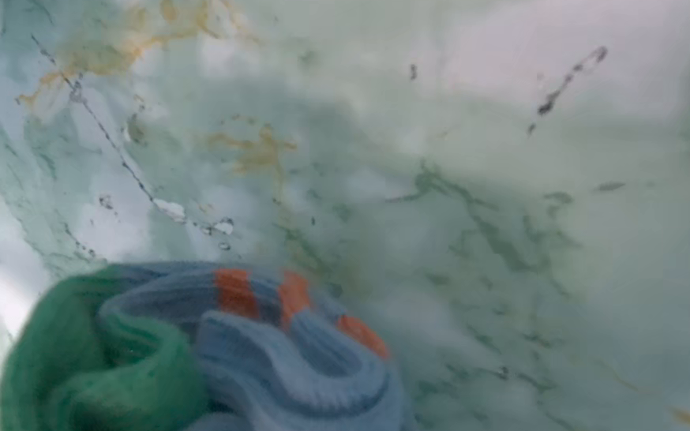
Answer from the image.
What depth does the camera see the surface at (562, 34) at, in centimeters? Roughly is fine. About 9 cm.
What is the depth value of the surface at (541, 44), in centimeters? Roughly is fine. About 9 cm.
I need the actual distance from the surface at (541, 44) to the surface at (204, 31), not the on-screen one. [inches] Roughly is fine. About 3 in.
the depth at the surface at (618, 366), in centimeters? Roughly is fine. About 9 cm.
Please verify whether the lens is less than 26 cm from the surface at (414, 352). Yes.
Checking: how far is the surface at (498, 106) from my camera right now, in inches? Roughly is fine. About 4 in.
